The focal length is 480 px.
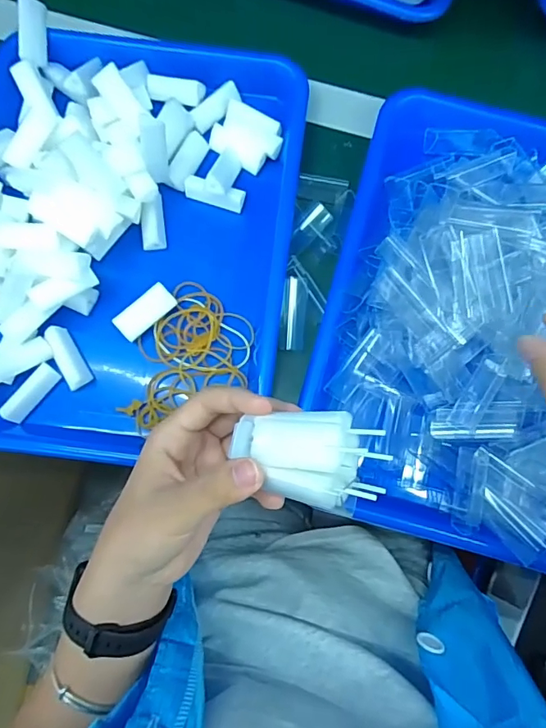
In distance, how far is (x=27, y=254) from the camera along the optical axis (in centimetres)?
34.0

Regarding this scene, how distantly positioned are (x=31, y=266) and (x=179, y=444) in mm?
177

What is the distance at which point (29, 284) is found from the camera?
33.7 centimetres

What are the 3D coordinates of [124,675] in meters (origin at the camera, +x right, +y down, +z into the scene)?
(-0.090, 0.190, 0.287)

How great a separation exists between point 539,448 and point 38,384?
13.85 inches

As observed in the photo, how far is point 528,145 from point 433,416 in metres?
0.23

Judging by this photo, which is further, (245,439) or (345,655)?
(345,655)

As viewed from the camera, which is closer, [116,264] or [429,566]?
[116,264]

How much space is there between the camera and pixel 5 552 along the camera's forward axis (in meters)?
0.68

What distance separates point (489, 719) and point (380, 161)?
15.06 inches

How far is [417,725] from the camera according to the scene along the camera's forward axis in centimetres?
26.5

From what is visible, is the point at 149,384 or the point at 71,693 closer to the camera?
the point at 71,693

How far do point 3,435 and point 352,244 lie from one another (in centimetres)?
29.5

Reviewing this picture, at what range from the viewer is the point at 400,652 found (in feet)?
1.21

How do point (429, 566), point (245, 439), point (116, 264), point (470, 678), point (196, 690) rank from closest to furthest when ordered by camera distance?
1. point (245, 439)
2. point (196, 690)
3. point (470, 678)
4. point (116, 264)
5. point (429, 566)

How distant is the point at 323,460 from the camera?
214 mm

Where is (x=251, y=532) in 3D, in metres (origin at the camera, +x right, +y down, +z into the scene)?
(-0.022, 0.178, 0.497)

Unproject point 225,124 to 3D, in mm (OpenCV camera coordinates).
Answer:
(-37, -190, 386)

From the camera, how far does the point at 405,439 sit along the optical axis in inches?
13.21

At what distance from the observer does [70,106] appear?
1.284 feet

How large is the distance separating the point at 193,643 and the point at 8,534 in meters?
0.50

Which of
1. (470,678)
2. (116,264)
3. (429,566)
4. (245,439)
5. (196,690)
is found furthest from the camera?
(429,566)

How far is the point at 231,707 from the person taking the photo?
268mm
